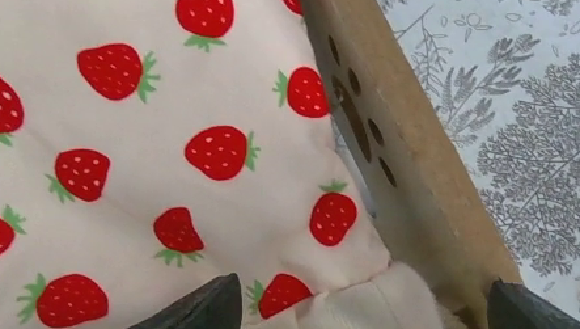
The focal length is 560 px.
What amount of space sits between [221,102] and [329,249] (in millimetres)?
52

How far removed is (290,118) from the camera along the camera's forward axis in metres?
0.17

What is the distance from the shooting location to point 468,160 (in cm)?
30.7

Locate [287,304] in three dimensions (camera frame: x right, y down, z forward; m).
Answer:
(-0.001, 0.041, 0.165)

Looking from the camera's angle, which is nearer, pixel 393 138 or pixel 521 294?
pixel 521 294

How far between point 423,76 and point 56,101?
21.0cm

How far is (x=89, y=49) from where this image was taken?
167 mm

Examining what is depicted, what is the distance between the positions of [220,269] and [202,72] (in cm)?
5.6

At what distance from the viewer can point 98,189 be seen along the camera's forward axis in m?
0.17

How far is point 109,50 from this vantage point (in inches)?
6.56

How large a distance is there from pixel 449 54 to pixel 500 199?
0.09m

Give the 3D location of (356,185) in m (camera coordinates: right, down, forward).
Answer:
(0.021, 0.007, 0.177)

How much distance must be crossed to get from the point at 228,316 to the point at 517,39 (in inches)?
10.31

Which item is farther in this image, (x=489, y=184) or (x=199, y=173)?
(x=489, y=184)

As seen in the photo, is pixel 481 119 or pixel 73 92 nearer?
pixel 73 92

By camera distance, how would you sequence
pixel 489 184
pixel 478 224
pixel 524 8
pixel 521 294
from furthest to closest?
pixel 524 8
pixel 489 184
pixel 478 224
pixel 521 294

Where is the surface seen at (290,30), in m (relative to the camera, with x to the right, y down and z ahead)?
(0.001, -0.039, 0.172)

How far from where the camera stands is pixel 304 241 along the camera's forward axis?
16.5 centimetres

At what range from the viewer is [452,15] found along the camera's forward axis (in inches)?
12.99

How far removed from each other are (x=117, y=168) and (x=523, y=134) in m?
0.23

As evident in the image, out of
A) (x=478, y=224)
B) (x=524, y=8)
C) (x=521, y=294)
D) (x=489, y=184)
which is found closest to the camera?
(x=521, y=294)

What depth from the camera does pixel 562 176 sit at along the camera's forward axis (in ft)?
0.98

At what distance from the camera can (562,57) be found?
318mm
